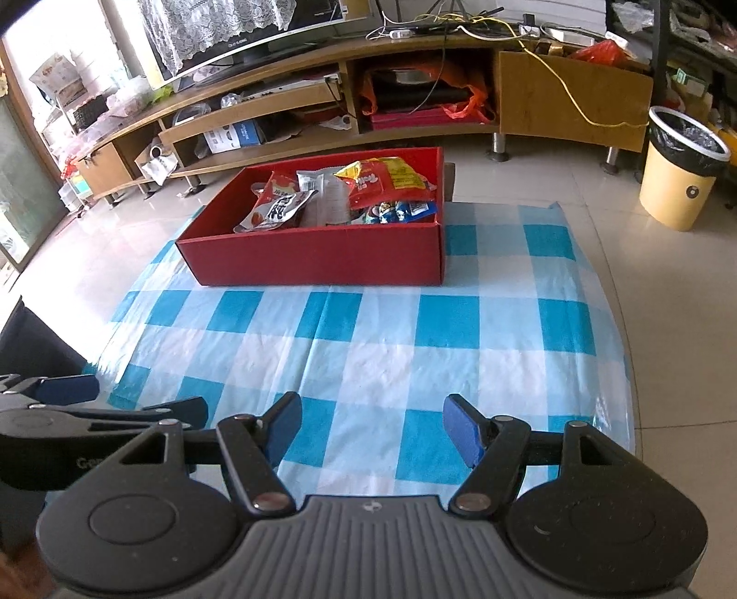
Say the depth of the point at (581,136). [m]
Approximately 0.684 m
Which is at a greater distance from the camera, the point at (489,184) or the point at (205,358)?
The point at (489,184)
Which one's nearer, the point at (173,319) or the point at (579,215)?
The point at (173,319)
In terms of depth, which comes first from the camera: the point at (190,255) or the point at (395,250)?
The point at (395,250)
